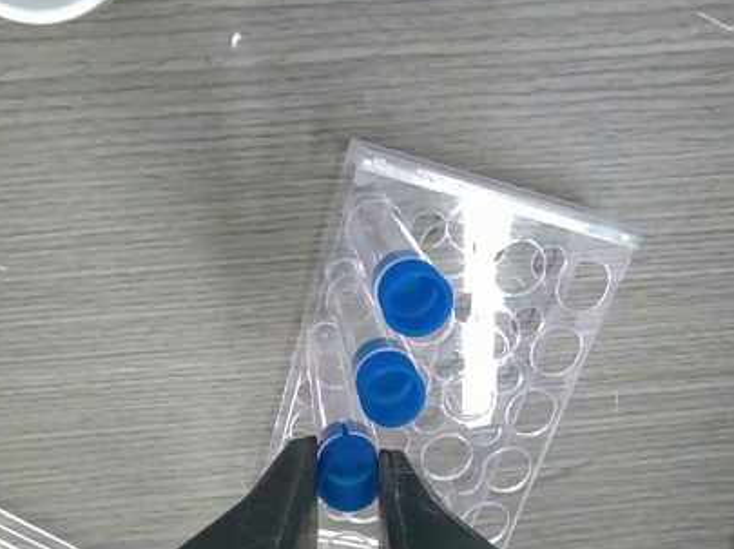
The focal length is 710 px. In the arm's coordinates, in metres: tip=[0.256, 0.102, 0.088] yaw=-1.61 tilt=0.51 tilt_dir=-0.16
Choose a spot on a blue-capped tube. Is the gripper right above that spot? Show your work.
Blue-capped tube: pixel (348, 475)
Going straight down, the gripper lands at: (346, 465)
Offset right in the image ≈ 0.000 m
Offset up in the image ≈ 0.006 m
Image right, in the arm's axes = (cos(yaw), sin(yaw)) = (cos(-1.61), sin(-1.61)) = (-0.039, -0.999)
Image up, in the arm's axes = (-sin(yaw), cos(yaw)) = (0.999, -0.039)
Move = offset right × image right + offset up × image up = 0.000 × (-0.039, -0.999) + 0.006 × (0.999, -0.039) = (0.006, 0.000) m
New position = tip + move = (0.256, 0.102) + (0.006, 0.000) = (0.262, 0.102) m
Distance to move = √(0.006² + 0.000²) = 0.006 m
Lined up (within 0.02 m)? 0.006 < 0.02, so yes
